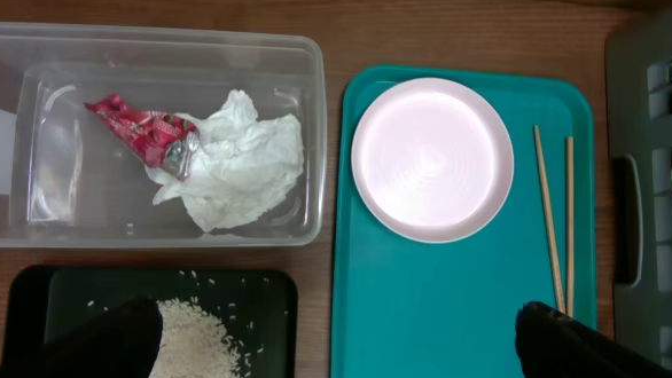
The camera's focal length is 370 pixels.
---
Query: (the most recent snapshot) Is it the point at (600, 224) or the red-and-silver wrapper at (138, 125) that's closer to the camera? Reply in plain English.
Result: I'd say the red-and-silver wrapper at (138, 125).
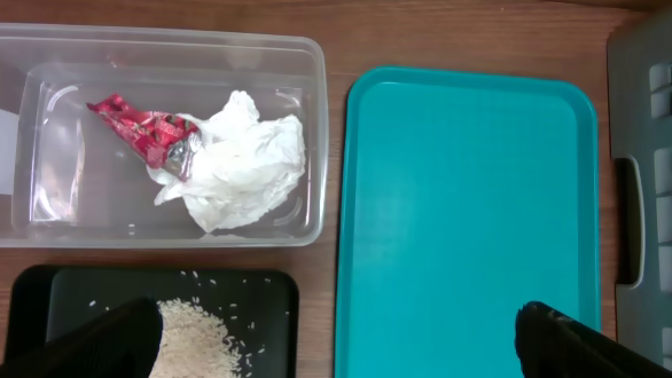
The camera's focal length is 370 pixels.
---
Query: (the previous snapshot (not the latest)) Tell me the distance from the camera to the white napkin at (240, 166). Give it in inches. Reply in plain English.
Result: Depth: 15.1in.
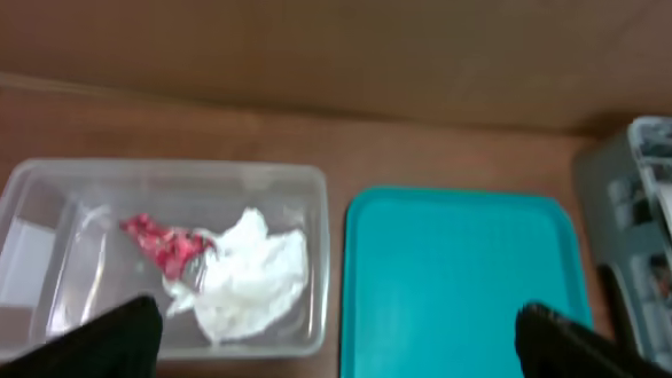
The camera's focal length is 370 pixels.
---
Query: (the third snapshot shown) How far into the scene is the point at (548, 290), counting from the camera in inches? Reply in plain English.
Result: Roughly 18.5in.
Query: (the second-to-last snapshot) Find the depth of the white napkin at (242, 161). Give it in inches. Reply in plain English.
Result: That's 15.1in.
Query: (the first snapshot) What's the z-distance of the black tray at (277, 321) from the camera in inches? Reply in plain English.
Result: The depth is 15.9in.
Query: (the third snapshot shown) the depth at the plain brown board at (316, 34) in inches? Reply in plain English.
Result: Somewhere near 15.9in.
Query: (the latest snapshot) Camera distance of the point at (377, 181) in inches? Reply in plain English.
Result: Estimated at 20.2in.
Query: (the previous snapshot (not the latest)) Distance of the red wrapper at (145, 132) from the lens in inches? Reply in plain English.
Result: Somewhere near 14.4in.
